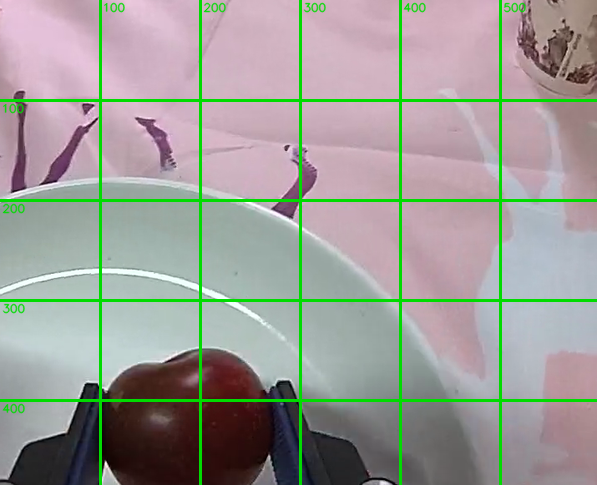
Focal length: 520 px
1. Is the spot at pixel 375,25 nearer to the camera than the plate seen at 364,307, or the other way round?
The plate seen at 364,307
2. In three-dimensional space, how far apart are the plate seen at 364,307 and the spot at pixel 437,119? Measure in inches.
5.1 in
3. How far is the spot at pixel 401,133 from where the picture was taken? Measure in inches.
9.3 in
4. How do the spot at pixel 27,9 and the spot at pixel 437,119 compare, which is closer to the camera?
The spot at pixel 437,119
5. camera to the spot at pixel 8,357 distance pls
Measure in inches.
6.5 in
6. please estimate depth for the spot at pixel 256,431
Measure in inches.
4.3 in
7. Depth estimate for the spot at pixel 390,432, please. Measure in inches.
5.4 in
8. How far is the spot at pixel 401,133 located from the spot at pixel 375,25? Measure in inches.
3.7 in
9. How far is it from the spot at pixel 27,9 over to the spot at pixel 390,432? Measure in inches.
15.3 in
